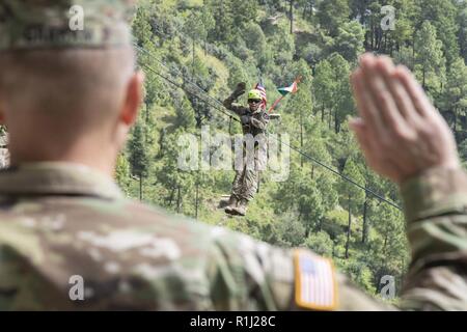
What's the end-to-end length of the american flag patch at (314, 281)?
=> 0.09 m.
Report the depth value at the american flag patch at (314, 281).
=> 2.02 m.
